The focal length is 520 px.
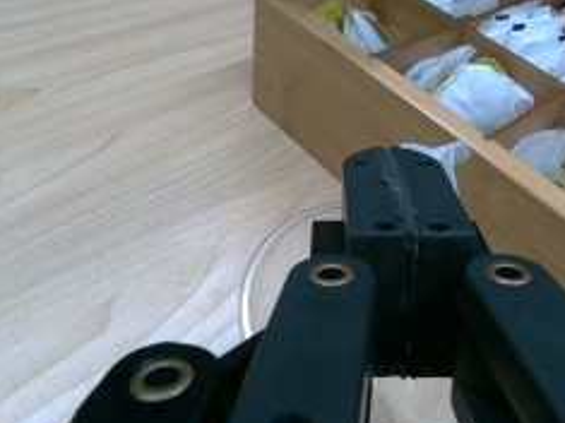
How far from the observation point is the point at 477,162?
0.202 m

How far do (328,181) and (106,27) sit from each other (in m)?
0.205

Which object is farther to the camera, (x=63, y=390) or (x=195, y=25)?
(x=195, y=25)

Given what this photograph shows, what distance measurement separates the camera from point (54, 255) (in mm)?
250

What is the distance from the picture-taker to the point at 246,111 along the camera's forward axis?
0.327 metres

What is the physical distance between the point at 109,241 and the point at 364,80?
140 mm

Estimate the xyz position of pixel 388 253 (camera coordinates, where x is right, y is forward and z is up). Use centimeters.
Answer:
(1.8, 8.8, -0.7)

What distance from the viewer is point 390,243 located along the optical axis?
87 millimetres

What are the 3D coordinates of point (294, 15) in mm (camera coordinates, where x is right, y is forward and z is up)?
(7, 263, 99)

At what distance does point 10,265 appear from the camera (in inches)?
9.64

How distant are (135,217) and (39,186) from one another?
5.3cm

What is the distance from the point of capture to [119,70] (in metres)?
0.347

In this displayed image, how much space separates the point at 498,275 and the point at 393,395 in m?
0.146

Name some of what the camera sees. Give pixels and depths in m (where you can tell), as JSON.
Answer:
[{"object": "box", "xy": [371, 99], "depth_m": 0.238}, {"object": "white tea bag", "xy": [438, 157]}]

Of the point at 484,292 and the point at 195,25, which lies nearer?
the point at 484,292

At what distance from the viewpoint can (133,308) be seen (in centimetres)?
23.3

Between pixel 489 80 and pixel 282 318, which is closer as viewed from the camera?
pixel 282 318

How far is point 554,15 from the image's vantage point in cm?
28.9
